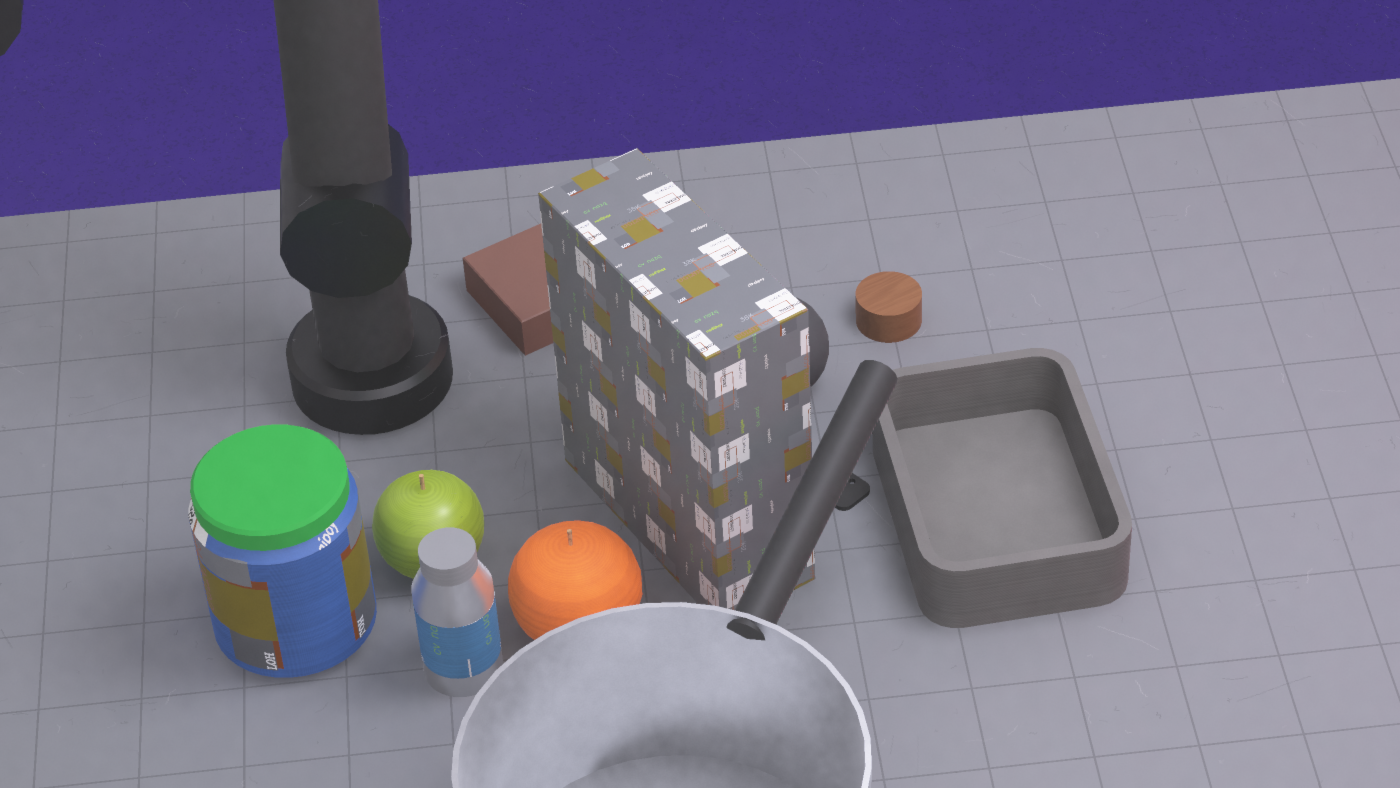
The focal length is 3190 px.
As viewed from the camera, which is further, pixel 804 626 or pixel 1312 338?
pixel 1312 338

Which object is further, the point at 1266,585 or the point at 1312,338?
the point at 1312,338

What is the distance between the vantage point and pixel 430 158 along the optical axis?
11.560 feet

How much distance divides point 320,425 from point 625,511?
7.83 inches

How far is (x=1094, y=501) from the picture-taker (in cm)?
176.6

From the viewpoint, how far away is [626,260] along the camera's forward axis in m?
1.644

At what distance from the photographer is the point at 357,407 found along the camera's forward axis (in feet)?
5.998

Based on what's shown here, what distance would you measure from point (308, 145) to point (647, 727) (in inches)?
14.45

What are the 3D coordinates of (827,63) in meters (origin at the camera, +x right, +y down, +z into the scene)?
(0.145, -0.375, 3.616)

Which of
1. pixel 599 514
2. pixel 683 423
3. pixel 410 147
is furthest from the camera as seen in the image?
pixel 410 147

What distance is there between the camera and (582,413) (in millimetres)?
1769

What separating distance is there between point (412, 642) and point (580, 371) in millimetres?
173

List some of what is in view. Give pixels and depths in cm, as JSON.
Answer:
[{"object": "jar", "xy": [282, 551], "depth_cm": 164.7}, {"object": "cylinder", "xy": [888, 307], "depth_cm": 187.6}]

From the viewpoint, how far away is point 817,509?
5.296 feet

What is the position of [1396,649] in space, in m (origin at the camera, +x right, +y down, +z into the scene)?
(0.370, 0.136, 1.696)

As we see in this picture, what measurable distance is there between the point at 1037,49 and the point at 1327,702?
202.4 cm

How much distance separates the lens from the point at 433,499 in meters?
1.730

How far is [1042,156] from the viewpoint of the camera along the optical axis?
2.005 meters
